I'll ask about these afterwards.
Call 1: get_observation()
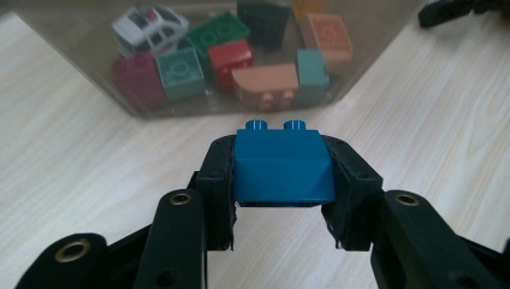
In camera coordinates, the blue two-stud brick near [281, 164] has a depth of 8.8cm.
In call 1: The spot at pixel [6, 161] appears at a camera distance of 19.8cm.
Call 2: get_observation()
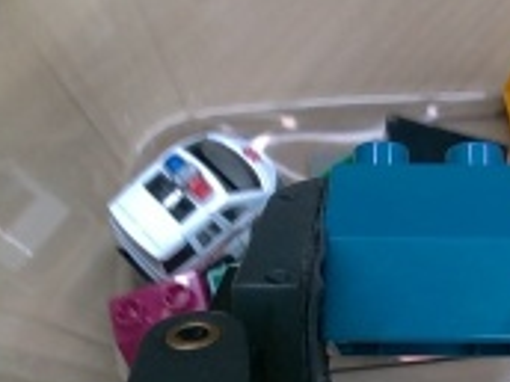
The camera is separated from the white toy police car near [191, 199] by 23.0cm.
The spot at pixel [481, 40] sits 29.5cm from the camera.
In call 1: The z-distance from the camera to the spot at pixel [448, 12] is 24.5cm.
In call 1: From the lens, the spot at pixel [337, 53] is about 16.0cm away.
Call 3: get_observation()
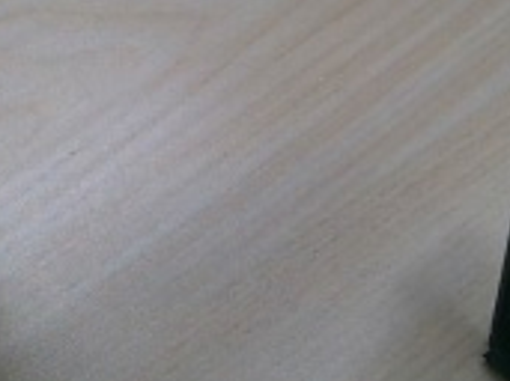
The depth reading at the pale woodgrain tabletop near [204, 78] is 12.3cm.
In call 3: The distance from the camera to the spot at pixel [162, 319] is 9.9cm.
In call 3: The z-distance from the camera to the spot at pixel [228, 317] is 10.1cm.
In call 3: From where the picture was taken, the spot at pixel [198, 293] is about 10.2cm away.
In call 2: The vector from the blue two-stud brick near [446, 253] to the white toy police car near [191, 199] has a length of 15.2cm.
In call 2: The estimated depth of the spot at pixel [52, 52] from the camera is 22.7cm.
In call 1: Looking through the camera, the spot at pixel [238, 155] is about 8.9cm away.
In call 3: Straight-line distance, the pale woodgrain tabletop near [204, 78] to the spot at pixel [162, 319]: 4.8cm.
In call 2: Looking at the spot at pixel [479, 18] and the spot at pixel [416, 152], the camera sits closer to the spot at pixel [416, 152].
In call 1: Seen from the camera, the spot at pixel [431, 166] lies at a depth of 20.9cm.
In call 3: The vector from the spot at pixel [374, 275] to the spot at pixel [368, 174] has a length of 1.9cm.
